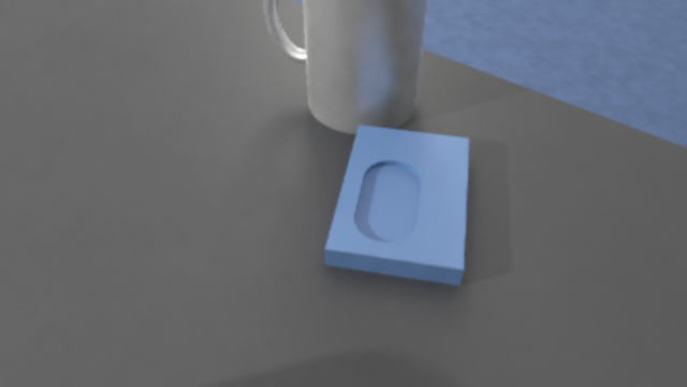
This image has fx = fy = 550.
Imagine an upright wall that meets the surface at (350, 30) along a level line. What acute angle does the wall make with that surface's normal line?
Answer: 90°.
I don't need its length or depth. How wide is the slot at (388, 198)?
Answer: 34 millimetres.
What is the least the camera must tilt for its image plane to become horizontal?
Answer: 45°.
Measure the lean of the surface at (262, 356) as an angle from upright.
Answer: 90°.
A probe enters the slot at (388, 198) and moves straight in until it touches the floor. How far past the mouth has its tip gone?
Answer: 4 millimetres.
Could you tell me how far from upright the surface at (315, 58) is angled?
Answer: 1°.
